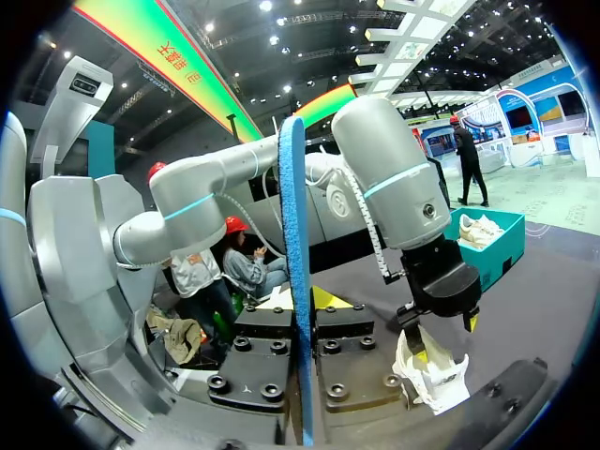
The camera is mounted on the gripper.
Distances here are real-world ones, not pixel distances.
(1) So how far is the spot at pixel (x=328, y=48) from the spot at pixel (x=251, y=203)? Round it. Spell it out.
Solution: Four hundred twenty centimetres
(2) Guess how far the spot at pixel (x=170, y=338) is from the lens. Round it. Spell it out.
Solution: One hundred twenty-five centimetres
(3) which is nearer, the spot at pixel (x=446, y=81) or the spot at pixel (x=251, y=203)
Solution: The spot at pixel (x=251, y=203)
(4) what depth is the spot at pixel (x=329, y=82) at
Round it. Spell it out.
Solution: Five hundred one centimetres
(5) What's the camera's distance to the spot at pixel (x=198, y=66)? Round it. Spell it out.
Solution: Two hundred ninety centimetres
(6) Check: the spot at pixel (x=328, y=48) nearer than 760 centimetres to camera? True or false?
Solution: True
